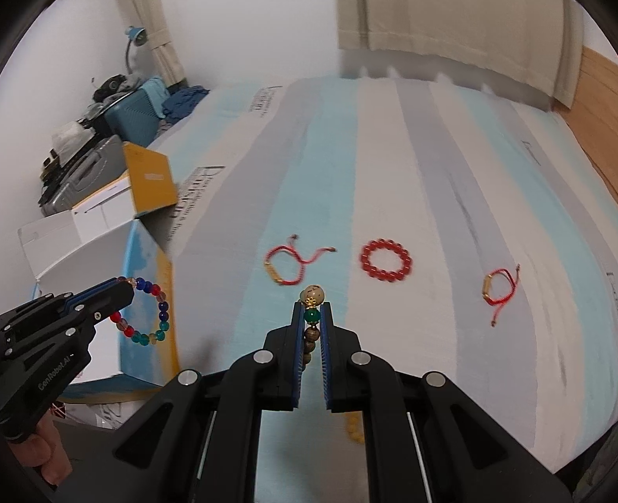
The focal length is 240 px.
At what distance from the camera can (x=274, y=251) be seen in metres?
0.368

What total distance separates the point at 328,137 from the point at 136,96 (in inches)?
37.25

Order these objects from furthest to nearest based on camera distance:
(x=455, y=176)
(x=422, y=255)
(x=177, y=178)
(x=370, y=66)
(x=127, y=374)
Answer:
(x=370, y=66) > (x=177, y=178) > (x=455, y=176) > (x=422, y=255) > (x=127, y=374)

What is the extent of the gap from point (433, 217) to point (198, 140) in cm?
76.4

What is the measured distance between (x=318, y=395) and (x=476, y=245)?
0.331 m

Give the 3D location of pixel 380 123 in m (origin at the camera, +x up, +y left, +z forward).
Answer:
(0.379, -0.208, 0.620)

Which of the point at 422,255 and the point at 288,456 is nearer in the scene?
the point at 288,456

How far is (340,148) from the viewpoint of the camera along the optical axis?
54.9 cm

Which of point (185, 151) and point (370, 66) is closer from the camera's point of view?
point (185, 151)

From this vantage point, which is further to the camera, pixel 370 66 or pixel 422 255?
pixel 370 66

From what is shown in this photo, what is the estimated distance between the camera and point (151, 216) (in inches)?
18.85

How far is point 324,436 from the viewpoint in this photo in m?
0.212

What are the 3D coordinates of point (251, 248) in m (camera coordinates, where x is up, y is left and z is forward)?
(0.004, 0.092, 0.382)

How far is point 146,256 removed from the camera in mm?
299

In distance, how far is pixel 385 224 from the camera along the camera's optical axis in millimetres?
384

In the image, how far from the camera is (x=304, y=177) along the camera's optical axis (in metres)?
0.489

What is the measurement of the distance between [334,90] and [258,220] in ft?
2.307

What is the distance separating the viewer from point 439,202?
40.3 centimetres

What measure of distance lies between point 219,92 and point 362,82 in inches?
26.87

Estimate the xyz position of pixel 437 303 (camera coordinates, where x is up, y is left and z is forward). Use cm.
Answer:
(-7.0, -17.2, 28.7)

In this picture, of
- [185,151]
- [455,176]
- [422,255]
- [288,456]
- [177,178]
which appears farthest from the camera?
[185,151]

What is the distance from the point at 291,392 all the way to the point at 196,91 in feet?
4.374

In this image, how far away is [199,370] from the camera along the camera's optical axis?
0.270 meters
